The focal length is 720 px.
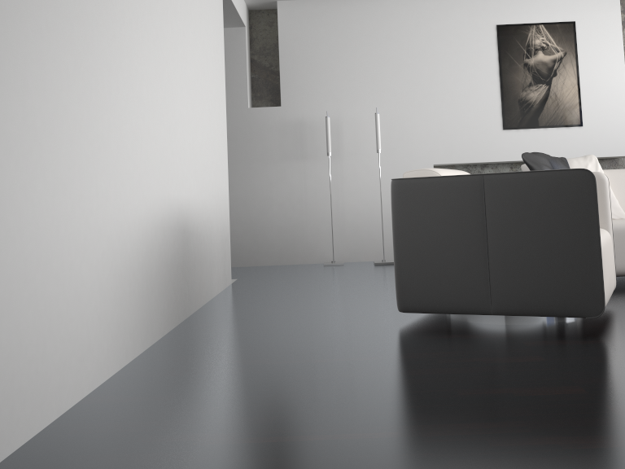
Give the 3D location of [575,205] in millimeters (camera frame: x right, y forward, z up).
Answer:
(1089, 2949, 119)

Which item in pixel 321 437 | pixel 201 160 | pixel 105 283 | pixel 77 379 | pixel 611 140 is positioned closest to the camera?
pixel 321 437

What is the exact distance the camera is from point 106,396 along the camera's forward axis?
90.3 inches

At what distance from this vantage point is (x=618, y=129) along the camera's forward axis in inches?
259

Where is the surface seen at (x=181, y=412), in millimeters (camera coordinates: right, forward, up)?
(-363, 2083, -489)

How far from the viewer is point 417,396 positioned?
2118 millimetres

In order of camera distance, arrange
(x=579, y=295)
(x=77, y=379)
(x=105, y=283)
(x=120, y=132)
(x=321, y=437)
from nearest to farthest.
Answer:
(x=321, y=437) → (x=77, y=379) → (x=105, y=283) → (x=120, y=132) → (x=579, y=295)

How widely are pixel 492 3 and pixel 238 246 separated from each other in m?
3.32

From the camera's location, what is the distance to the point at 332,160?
263 inches

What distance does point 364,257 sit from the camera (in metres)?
6.72

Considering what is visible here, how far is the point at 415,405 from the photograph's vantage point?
204 centimetres

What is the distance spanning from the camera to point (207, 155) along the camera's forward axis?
447cm

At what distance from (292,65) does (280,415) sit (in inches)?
201

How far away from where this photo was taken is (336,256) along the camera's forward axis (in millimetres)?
6727

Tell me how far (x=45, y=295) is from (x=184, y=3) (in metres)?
2.36

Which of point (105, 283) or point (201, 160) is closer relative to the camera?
point (105, 283)

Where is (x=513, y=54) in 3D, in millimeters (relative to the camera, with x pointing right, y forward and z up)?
(1896, 6577, 1693)

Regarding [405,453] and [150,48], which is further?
[150,48]

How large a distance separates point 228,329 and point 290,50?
391cm

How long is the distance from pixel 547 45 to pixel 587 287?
4258 mm

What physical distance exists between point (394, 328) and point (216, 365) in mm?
899

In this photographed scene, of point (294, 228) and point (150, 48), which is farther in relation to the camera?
point (294, 228)

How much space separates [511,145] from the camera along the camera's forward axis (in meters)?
6.62
